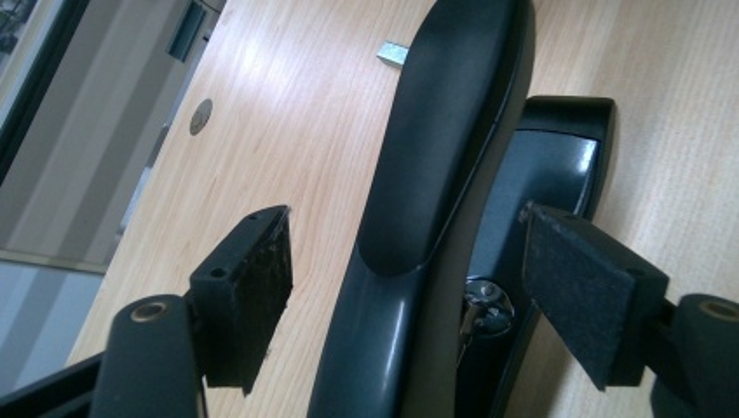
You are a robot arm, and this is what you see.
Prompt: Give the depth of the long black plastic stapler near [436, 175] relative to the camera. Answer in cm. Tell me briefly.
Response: That's 10.1 centimeters.

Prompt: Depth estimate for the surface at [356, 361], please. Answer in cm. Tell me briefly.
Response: I'd say 10.0 centimeters.

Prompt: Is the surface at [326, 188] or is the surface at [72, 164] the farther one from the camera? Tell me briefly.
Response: The surface at [72, 164] is farther.

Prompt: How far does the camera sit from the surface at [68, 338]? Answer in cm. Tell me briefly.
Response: Roughly 122.5 centimeters.

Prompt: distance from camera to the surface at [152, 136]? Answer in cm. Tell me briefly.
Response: I'd estimate 137.4 centimeters.

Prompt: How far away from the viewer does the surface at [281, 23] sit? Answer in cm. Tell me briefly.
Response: Depth: 40.5 centimeters.

